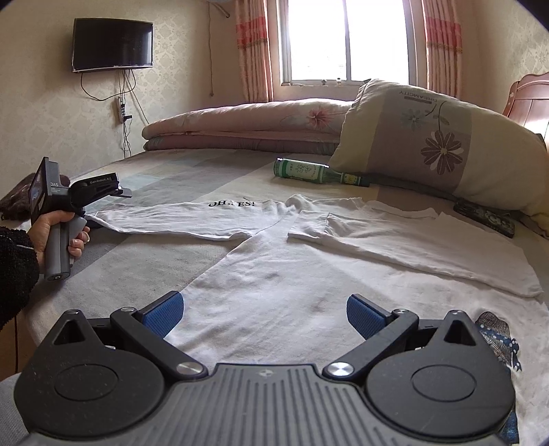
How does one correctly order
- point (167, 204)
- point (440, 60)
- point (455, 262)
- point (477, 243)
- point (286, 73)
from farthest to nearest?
point (286, 73) → point (440, 60) → point (167, 204) → point (477, 243) → point (455, 262)

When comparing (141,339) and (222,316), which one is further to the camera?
(222,316)

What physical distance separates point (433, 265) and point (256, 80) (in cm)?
267.6

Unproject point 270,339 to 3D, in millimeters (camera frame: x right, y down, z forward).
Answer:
(5, 91, 213)

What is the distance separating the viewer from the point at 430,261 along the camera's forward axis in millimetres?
289

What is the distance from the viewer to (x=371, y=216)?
16.68 inches

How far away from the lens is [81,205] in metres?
0.331

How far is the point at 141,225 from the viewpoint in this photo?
16.77 inches

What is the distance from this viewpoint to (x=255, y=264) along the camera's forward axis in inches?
12.45

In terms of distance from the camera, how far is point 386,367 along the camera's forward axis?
0.178 feet

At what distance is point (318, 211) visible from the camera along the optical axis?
0.454m

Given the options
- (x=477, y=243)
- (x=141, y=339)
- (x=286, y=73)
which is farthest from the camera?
(x=286, y=73)

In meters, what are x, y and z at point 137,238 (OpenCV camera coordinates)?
(-0.215, 0.005, 0.392)

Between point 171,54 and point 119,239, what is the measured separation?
7.495 feet

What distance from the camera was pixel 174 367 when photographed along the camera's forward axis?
0.189 ft

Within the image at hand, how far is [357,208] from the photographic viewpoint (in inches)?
18.23

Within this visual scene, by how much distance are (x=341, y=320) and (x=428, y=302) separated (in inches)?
4.10

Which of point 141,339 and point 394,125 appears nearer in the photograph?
point 141,339

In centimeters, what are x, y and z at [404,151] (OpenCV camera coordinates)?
(32.7, -19.8, 51.5)

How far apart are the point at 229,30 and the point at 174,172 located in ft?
8.410

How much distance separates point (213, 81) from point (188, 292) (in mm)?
2814

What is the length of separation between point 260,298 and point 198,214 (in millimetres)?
253

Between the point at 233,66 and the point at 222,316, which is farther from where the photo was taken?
the point at 233,66
